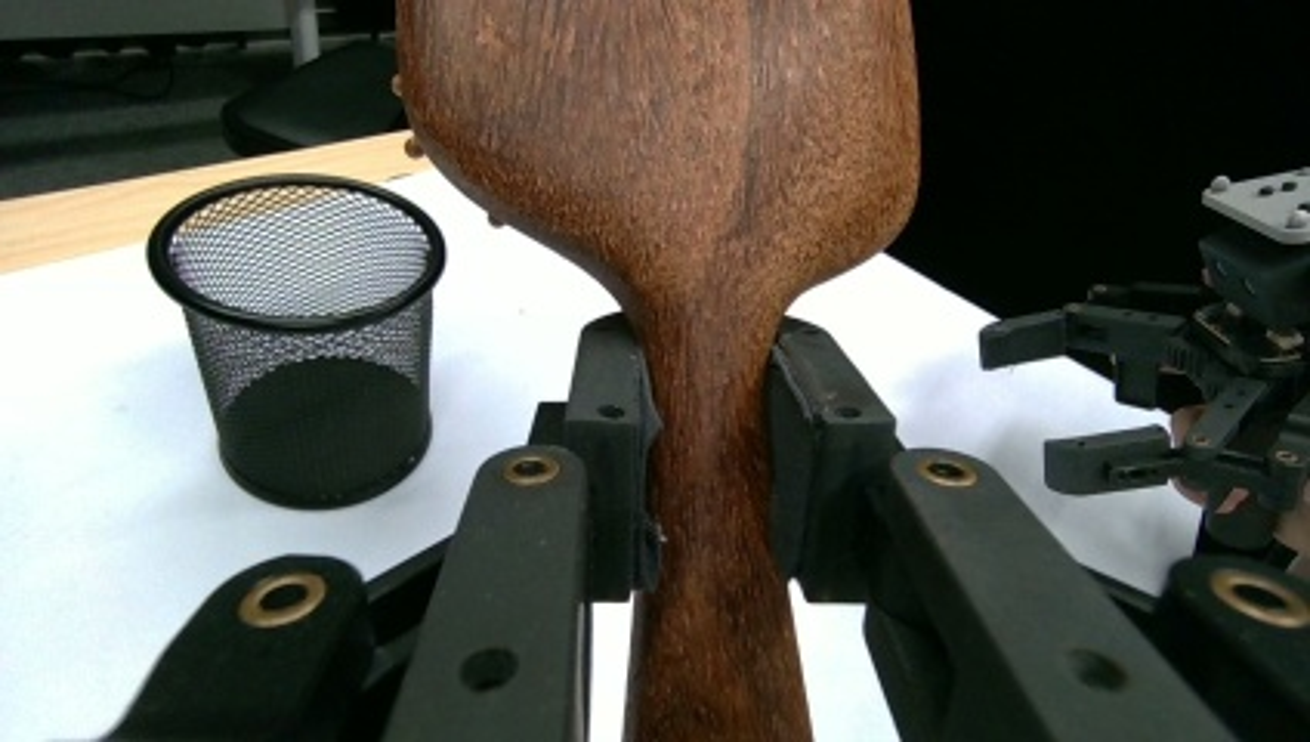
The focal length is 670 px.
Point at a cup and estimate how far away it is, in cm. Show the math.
Location: (298, 258)
Opposite edges: (267, 177), (384, 490)
Span in the image = √((384 − 267)² + (490 − 177)²) = 334 px
Real span ≈ 12.7 cm
Depth = focal length × real span ÷ span in the image = 670 × 12.7 ÷ 334 = 25.5 cm
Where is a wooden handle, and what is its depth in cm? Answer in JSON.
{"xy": [675, 131], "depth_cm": 8.9}
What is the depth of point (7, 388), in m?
0.270
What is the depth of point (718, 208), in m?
0.090
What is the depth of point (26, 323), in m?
0.295
